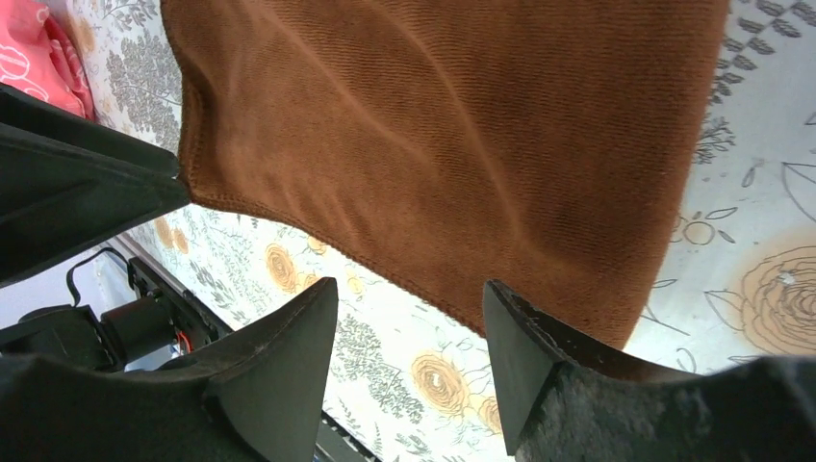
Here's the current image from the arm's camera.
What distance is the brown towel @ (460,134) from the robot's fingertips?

approx 6.2 cm

